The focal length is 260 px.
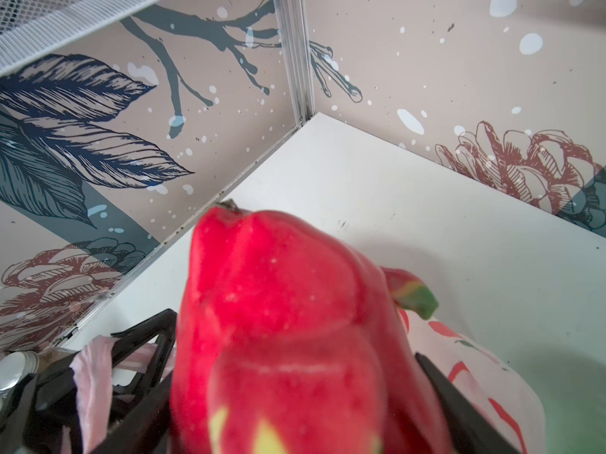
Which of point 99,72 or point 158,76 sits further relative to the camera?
point 158,76

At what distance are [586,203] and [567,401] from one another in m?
0.274

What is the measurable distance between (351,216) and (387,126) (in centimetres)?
22.2

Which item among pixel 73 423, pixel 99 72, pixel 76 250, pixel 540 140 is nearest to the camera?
pixel 73 423

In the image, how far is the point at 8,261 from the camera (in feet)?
1.240

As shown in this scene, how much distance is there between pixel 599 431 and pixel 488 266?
19.3 cm

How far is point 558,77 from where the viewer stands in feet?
1.052

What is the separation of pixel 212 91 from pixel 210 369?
520mm

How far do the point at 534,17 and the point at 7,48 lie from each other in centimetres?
56.4

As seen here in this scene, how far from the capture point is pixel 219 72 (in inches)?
18.65

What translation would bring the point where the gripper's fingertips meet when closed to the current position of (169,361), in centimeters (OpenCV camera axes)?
(-10.2, 4.7, 10.1)

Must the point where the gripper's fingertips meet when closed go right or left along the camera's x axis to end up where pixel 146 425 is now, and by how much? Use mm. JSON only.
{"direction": "left", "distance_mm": 39}

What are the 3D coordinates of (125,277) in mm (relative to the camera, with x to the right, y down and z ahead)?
(-363, 97, 527)

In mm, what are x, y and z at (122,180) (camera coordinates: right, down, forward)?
(-310, -75, 441)

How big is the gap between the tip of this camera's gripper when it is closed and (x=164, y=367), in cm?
15.2

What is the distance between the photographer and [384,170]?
0.509 meters

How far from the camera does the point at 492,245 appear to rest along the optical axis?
40.1cm

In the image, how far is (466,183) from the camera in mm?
466

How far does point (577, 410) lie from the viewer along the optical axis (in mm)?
291

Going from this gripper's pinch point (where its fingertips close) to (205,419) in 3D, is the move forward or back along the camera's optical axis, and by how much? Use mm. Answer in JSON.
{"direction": "back", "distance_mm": 35}

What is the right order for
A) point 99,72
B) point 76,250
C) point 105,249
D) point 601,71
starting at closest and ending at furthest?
point 601,71 → point 99,72 → point 76,250 → point 105,249

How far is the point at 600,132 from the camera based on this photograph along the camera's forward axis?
1.073 ft

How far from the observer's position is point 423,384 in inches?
2.99

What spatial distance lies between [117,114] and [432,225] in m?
0.532

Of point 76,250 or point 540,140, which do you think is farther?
point 76,250

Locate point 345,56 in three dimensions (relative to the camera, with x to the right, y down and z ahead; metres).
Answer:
(0.086, -0.321, 0.507)

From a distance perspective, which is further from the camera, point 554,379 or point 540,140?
point 540,140
